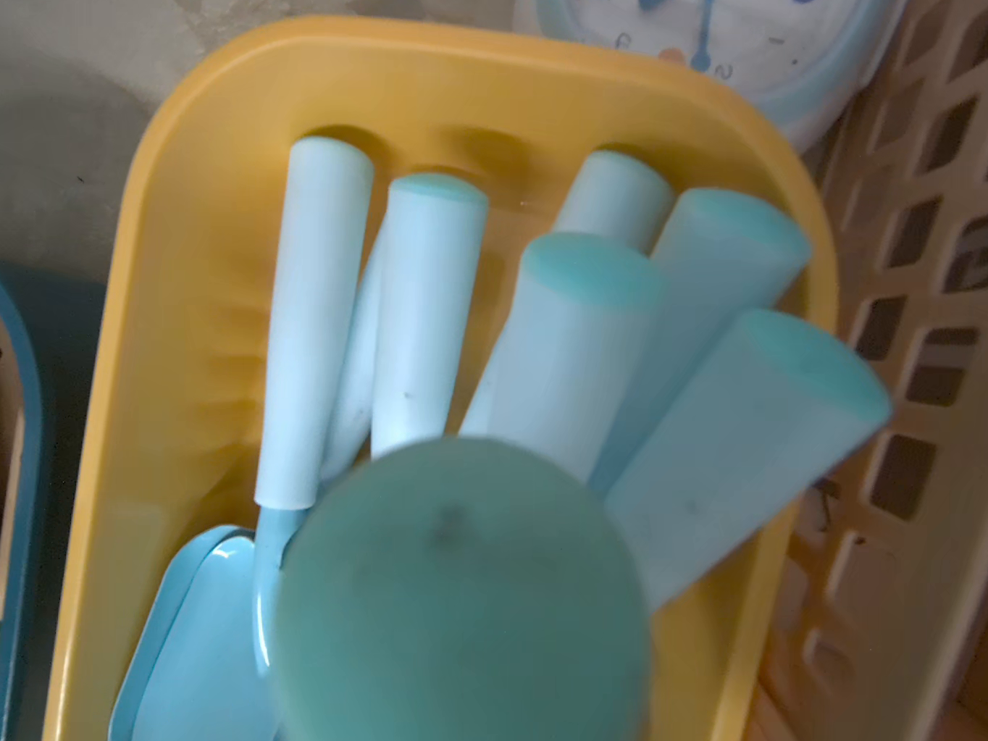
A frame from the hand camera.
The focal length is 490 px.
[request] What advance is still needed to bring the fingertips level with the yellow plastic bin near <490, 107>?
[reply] 2.9 inches
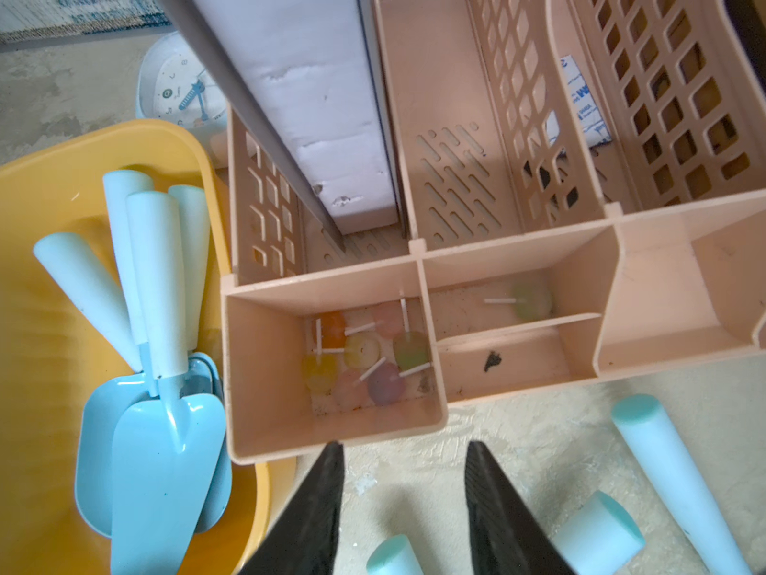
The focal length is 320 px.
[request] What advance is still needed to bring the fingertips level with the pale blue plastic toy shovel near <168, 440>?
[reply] 2.7 inches
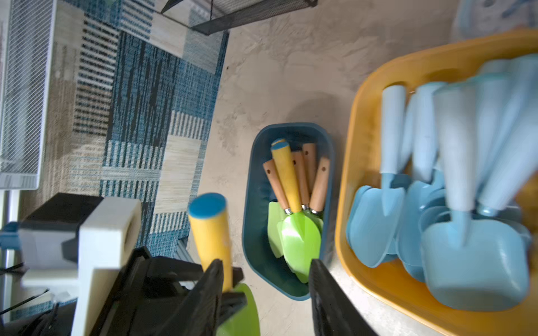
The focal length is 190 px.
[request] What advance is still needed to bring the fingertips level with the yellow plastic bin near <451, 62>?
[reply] 6.0 inches
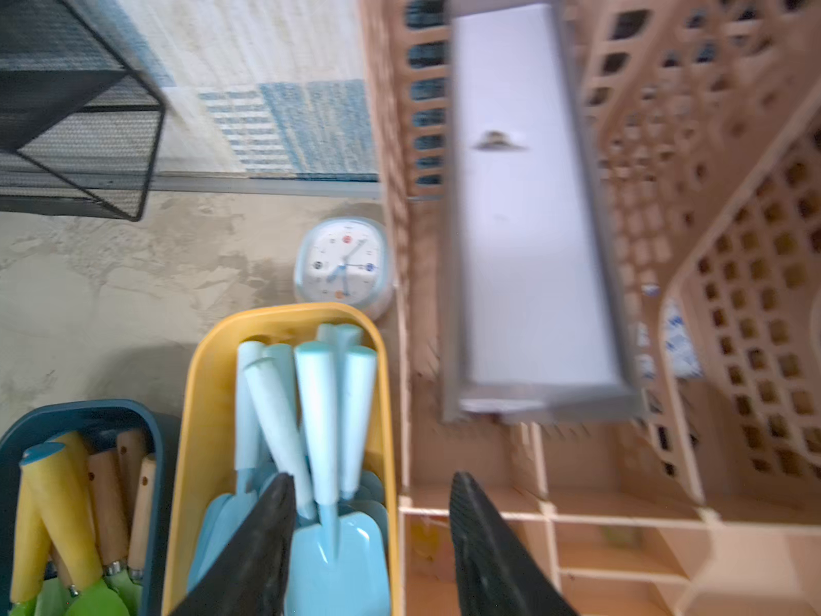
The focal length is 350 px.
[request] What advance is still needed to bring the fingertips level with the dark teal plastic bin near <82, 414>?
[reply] 6.6 inches
